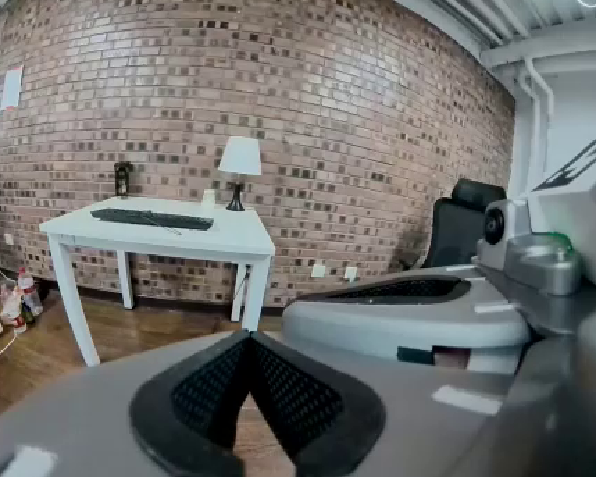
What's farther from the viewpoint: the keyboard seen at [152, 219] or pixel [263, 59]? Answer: pixel [263, 59]
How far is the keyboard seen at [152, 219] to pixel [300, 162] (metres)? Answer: 0.865m
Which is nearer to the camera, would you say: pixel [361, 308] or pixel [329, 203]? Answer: pixel [361, 308]
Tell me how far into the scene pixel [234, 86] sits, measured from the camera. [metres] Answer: 0.932m
